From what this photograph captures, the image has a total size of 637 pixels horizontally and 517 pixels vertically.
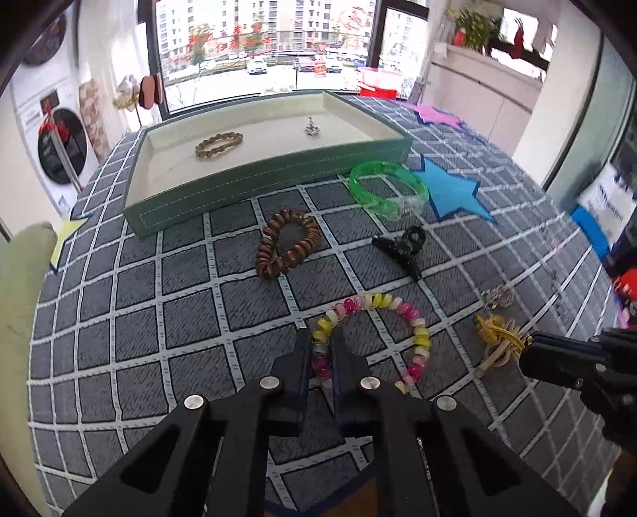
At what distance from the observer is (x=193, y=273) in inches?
6.02

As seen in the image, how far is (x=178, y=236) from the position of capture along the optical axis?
6.75 inches

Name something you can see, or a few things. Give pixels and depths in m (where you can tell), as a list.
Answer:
- brown coil hair tie (287, 242)
- clear green bangle (386, 189)
- green tray (254, 179): 0.185 m
- small silver charm (311, 127): 0.278 m
- pink-and-yellow bead bracelet (398, 308)
- braided tan bracelet (219, 143)

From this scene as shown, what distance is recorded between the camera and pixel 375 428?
0.06m

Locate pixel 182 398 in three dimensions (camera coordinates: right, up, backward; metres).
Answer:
(-0.076, -0.069, -0.106)

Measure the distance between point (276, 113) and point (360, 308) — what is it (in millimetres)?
326

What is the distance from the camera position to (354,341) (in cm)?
13.5

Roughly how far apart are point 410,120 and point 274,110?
0.24 m

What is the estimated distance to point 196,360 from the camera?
0.394 ft

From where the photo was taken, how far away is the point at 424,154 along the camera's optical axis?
28.2cm

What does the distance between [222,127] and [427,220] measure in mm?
300

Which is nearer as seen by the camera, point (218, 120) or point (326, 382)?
point (326, 382)

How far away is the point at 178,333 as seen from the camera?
128 millimetres

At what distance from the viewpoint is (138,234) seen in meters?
0.16

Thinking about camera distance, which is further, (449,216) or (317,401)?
(449,216)

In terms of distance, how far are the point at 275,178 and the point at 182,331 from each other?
5.53 inches

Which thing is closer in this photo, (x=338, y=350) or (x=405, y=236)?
(x=338, y=350)

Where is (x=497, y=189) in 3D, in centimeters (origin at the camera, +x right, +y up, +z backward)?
(24.1, 11.3, -25.9)
